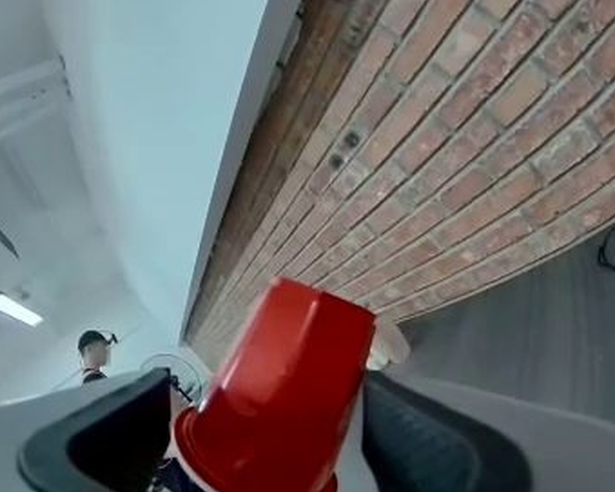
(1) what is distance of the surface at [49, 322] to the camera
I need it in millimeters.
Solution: Estimated at 3357 millimeters.
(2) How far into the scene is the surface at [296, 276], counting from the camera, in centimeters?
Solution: It's roughly 103.7 centimeters from the lens.
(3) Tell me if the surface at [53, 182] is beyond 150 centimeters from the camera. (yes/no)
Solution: Yes.
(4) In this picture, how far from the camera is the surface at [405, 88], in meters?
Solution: 0.467 meters, roughly.
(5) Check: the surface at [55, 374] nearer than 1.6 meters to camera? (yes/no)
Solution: No.
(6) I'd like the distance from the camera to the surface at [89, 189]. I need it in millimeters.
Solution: Depth: 2198 millimeters.
